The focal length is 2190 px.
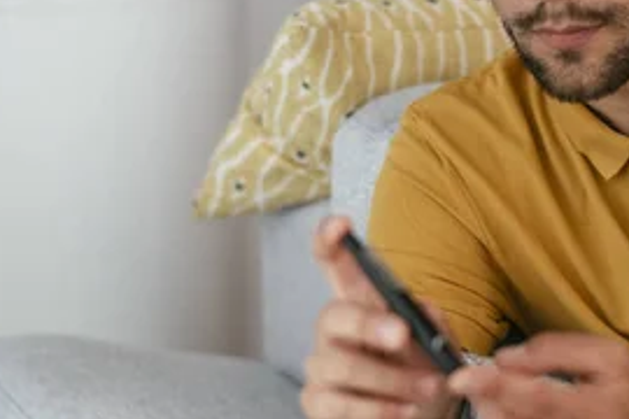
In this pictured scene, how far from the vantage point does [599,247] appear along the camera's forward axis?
5.88 feet

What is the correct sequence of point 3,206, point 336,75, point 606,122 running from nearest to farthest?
1. point 606,122
2. point 336,75
3. point 3,206

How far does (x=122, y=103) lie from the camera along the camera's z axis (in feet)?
8.84

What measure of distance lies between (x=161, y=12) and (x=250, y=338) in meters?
0.46

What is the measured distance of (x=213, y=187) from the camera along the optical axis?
2.24 metres

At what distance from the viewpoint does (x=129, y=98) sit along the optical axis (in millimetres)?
2697

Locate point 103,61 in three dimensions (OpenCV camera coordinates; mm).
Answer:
(-255, -179, 2675)

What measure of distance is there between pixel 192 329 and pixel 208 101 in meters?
0.29

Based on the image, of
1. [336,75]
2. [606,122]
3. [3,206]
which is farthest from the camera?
[3,206]

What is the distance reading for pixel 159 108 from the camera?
273 cm

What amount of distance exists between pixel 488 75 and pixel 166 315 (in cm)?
94

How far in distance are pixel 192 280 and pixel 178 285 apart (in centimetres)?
2

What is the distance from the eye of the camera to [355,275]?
1.47m

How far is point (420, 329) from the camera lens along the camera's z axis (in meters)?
1.43

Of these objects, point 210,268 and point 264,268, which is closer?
point 264,268

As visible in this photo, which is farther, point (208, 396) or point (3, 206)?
point (3, 206)

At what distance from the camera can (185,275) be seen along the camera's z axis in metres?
2.75

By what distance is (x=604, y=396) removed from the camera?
1.43m

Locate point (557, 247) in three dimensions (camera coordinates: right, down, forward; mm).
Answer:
(200, 32, 1801)

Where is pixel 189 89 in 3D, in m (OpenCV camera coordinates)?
(-0.16, -0.15, 2.76)

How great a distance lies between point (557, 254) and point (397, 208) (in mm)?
140

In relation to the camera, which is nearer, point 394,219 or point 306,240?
point 394,219

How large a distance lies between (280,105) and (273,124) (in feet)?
0.09
